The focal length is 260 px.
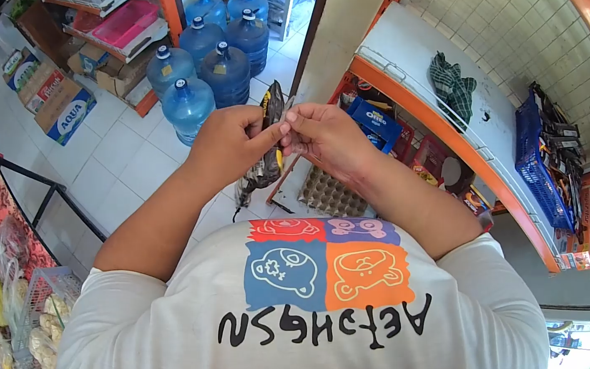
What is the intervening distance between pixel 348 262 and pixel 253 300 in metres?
0.094

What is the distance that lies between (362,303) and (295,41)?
2122mm

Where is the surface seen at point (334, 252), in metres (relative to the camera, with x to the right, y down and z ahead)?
(0.039, 0.065, 0.238)

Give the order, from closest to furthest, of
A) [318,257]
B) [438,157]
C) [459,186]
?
1. [318,257]
2. [459,186]
3. [438,157]

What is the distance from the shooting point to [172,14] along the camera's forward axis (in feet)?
3.495

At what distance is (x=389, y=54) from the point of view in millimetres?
430

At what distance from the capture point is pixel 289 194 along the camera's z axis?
4.380 ft

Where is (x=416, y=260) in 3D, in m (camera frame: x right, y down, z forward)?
(0.121, 0.072, 0.223)

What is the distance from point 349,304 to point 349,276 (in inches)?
1.13

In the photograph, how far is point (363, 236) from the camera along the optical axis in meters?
0.261

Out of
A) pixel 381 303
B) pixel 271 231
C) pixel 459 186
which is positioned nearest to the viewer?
pixel 381 303

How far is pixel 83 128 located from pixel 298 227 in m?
1.940

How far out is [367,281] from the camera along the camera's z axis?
0.681 feet

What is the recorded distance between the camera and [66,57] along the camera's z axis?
1.203 metres

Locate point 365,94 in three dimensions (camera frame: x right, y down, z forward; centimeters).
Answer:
(24.4, -30.3, 81.0)

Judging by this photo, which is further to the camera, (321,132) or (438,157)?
(438,157)

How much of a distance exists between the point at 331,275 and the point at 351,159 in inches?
4.93

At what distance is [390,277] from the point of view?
207 mm

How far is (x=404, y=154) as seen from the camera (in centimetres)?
87.4

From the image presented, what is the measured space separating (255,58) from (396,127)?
3.814ft

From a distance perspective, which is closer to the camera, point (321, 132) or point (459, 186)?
point (321, 132)

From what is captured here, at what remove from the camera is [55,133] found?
1180 mm

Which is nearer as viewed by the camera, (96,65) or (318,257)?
(318,257)
